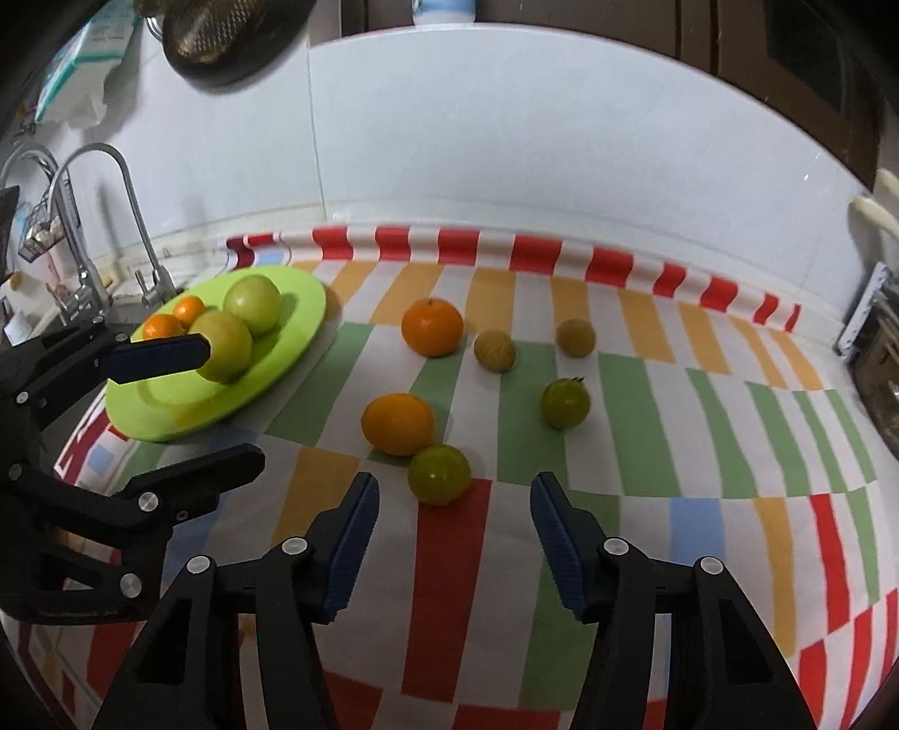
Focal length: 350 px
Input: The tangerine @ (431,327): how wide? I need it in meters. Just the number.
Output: 0.042
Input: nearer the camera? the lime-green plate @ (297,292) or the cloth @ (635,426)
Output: cloth
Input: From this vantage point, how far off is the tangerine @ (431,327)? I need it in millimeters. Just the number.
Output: 218
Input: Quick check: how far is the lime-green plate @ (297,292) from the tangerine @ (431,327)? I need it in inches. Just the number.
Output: 5.5
